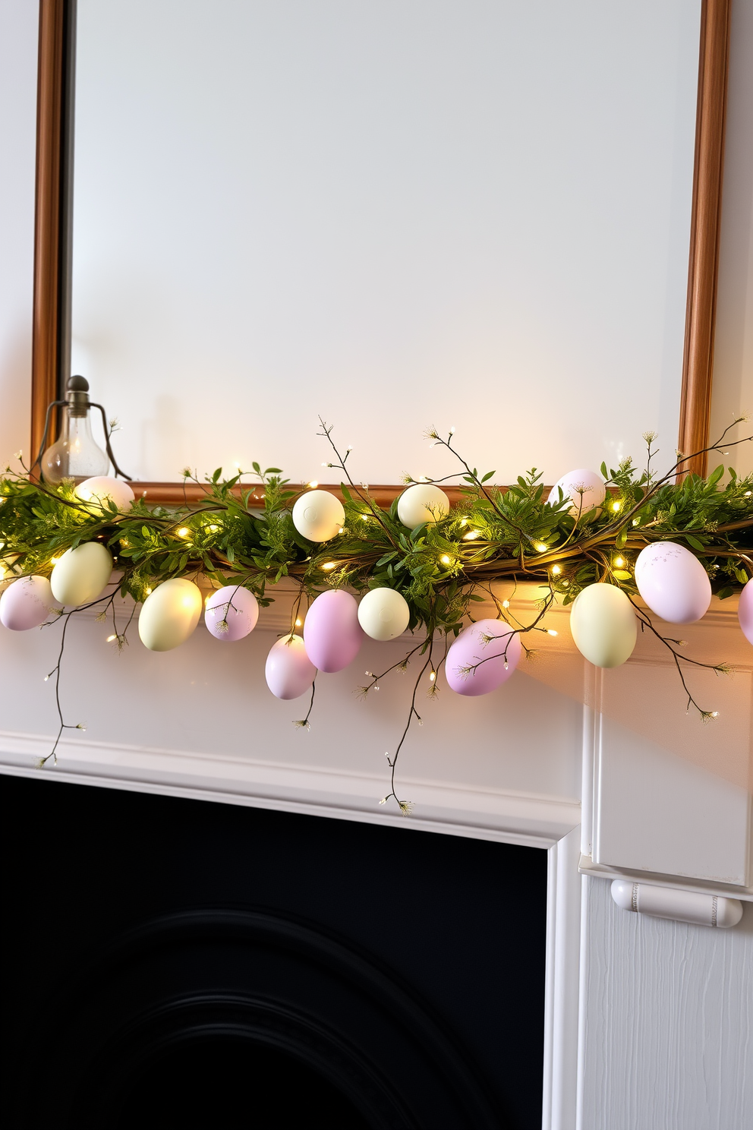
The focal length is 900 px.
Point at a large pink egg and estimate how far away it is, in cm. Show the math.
Location: (673, 582)
Opposite edges: (647, 546), (699, 620)
Size in pixels = √((699 − 647)² + (620 − 546)²) = 90 px
Real size ≈ 7.1 cm
Distance from the camera = focal length × real size / size in pixels = 900 × 7.1 / 90 = 71.0 cm
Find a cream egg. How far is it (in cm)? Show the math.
Location: (603, 625)
Opposite edges: (594, 585), (613, 666)
Size in pixels = √((613 − 594)² + (666 − 585)²) = 83 px
Real size ≈ 6.9 cm
Distance from the camera = focal length × real size / size in pixels = 900 × 6.9 / 83 = 74.8 cm
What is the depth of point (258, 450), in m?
1.035
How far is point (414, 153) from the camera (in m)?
0.977
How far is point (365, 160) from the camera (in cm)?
99.4
